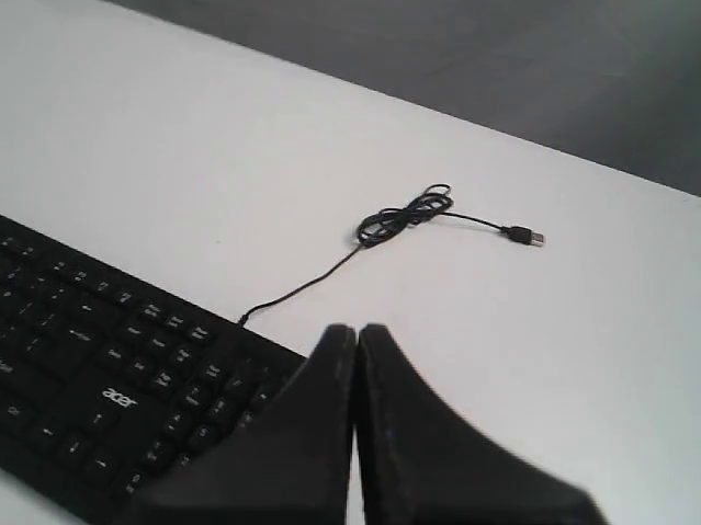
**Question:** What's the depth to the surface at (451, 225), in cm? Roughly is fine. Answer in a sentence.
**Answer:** Looking through the camera, the surface at (451, 225) is about 51 centimeters away.

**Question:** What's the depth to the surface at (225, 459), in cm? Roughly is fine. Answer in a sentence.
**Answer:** Looking through the camera, the surface at (225, 459) is about 6 centimeters away.

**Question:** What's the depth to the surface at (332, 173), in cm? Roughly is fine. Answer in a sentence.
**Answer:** Looking through the camera, the surface at (332, 173) is about 54 centimeters away.

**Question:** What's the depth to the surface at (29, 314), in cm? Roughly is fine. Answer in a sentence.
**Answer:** Looking through the camera, the surface at (29, 314) is about 37 centimeters away.

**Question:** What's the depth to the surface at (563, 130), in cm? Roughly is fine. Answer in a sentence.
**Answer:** Looking through the camera, the surface at (563, 130) is about 106 centimeters away.

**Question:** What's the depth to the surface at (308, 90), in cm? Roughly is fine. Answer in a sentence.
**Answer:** Looking through the camera, the surface at (308, 90) is about 63 centimeters away.

